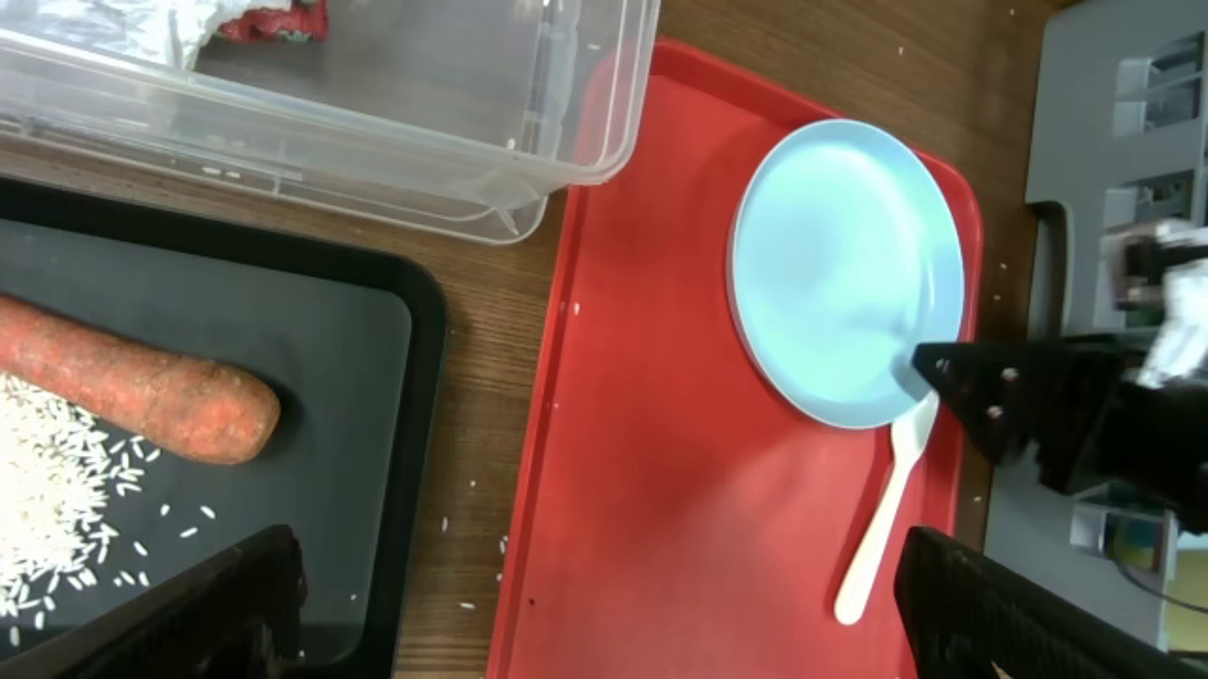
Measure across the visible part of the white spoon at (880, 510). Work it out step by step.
Physical size ≈ 14.9 cm
Edges: (840, 622), (921, 400)
Size in pixels = √((921 − 840)² + (622 − 400)²) = 236 px
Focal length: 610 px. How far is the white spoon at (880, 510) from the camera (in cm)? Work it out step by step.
Depth = focal length × physical size ÷ size in pixels = 610 × 14.9 ÷ 236 = 38.5 cm
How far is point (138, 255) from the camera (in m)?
0.240
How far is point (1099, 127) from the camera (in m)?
0.433
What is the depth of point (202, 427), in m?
0.217
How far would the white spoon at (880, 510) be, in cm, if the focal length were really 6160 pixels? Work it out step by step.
Depth = focal length × physical size ÷ size in pixels = 6160 × 14.9 ÷ 236 = 388.9 cm
